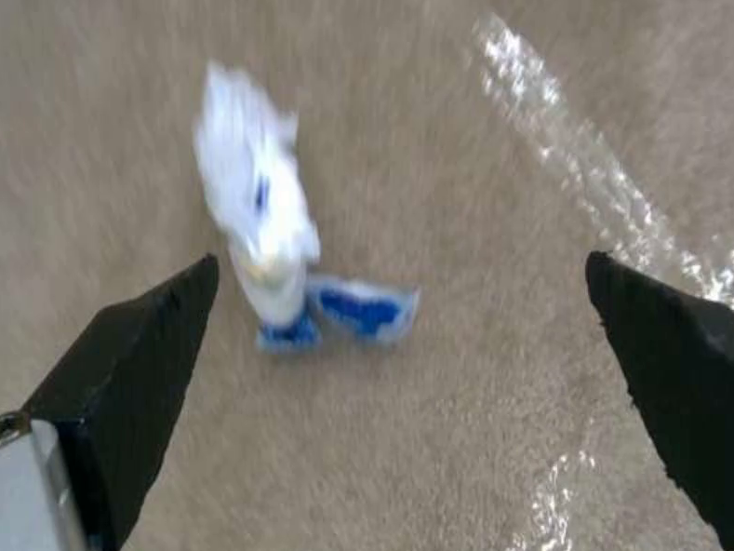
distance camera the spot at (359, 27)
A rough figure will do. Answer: ~37 centimetres.
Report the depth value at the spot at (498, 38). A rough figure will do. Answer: ~36 centimetres.
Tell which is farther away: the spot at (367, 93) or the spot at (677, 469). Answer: The spot at (367, 93).
